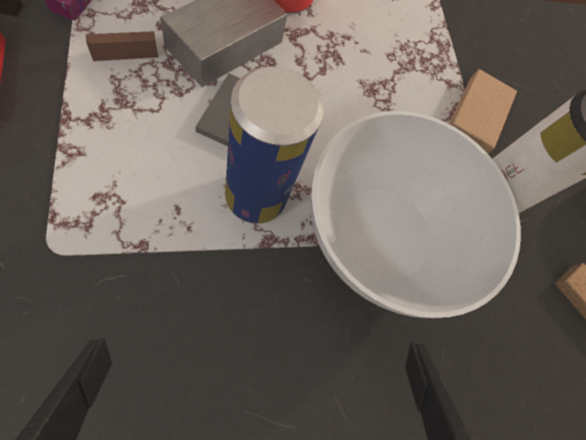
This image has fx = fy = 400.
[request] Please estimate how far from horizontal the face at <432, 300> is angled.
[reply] About 59 deg
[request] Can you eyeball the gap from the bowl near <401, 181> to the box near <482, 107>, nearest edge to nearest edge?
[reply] About 0.071 metres
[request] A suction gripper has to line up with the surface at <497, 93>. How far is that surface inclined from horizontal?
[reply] About 0 deg
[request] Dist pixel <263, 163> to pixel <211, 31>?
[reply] About 0.185 metres
